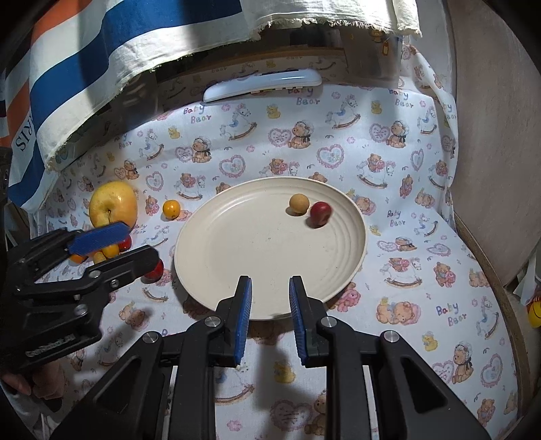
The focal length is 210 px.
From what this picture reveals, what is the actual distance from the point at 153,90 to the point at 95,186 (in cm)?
20.7

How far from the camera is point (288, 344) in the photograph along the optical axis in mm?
140

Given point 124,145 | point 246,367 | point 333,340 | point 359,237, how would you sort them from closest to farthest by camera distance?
point 333,340 < point 246,367 < point 359,237 < point 124,145

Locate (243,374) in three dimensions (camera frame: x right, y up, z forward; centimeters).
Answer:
(-2.0, -10.9, 12.6)

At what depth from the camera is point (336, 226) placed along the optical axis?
0.710ft

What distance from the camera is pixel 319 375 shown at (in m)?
0.118

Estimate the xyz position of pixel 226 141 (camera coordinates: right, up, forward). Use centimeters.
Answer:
(-5.6, 11.0, 24.4)

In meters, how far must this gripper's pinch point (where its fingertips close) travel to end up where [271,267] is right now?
0.064

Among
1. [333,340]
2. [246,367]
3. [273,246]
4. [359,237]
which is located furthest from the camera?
[273,246]

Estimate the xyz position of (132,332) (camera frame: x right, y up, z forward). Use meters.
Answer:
(-0.139, -0.105, 0.156)

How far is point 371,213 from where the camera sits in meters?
0.254

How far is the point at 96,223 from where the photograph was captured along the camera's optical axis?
0.763ft

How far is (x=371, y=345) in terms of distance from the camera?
63 millimetres

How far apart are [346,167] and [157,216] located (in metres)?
0.294

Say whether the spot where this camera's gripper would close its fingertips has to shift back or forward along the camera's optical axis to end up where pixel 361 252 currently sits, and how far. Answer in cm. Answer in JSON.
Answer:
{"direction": "forward", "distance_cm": 3.4}

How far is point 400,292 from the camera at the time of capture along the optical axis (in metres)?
0.163

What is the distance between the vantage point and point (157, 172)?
272 mm

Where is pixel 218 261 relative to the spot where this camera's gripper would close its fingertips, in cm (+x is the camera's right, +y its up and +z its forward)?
(-5.5, 0.2, 8.0)

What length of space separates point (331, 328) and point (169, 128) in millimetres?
277

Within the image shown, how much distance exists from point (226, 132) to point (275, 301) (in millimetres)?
201

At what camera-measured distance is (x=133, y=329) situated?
159mm

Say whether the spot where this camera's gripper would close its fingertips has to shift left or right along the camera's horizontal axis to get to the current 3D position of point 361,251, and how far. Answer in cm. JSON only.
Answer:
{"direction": "right", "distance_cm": 7.7}

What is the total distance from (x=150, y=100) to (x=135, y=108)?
0.086 ft

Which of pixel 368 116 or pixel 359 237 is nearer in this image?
pixel 359 237

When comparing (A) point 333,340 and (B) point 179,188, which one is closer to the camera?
(A) point 333,340

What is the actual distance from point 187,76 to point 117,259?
0.350 m
